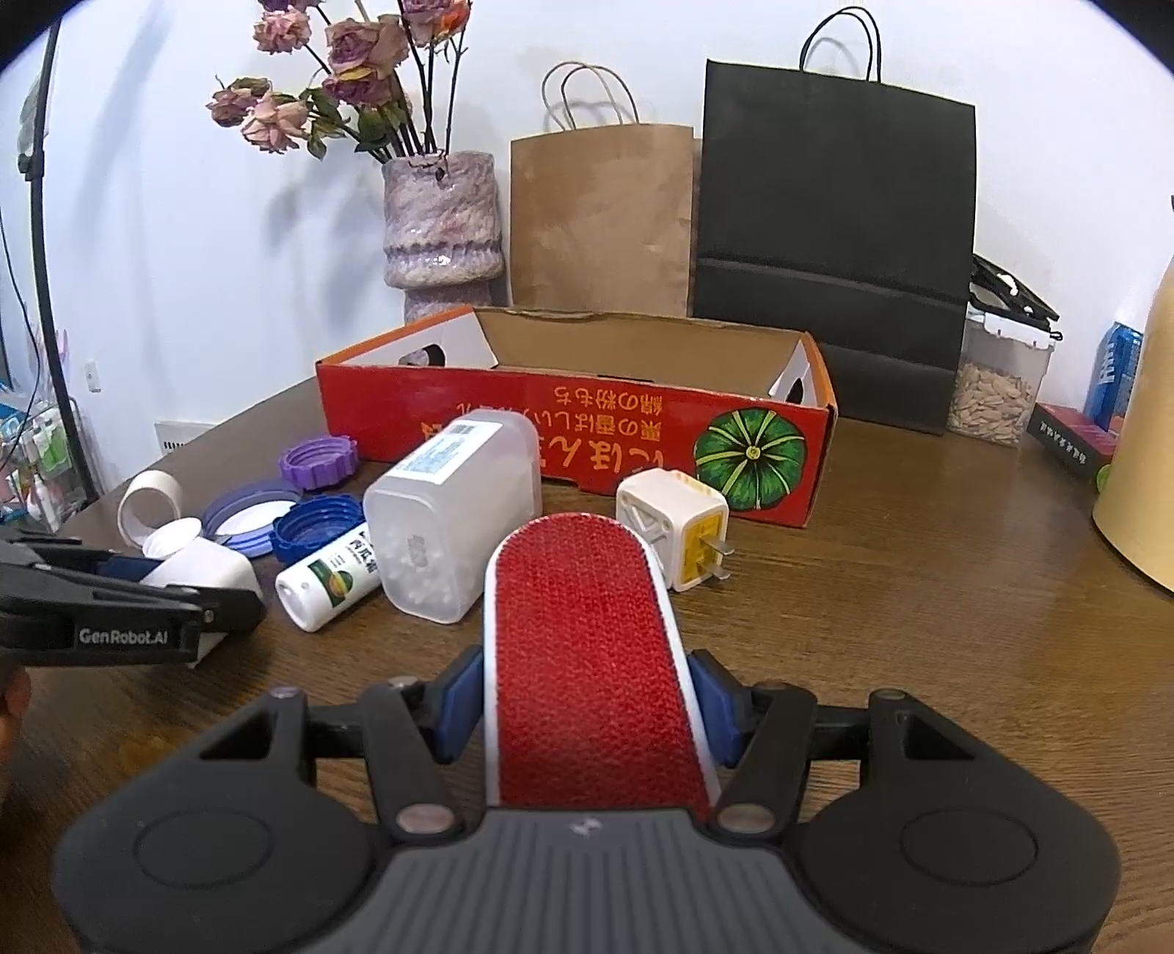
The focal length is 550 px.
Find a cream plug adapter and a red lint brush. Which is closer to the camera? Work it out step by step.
Cream plug adapter: pixel (671, 525), depth ≈ 22.2 cm
Red lint brush: pixel (587, 660), depth ≈ 12.4 cm
Compare the depths: 12.4 < 22.2
Closer to the camera: red lint brush
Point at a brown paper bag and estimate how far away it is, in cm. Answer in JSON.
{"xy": [602, 213], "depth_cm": 47.5}
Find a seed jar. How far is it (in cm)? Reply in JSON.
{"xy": [995, 390], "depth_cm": 40.1}
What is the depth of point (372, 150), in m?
0.448
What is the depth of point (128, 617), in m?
0.120
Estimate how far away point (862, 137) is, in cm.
33.3
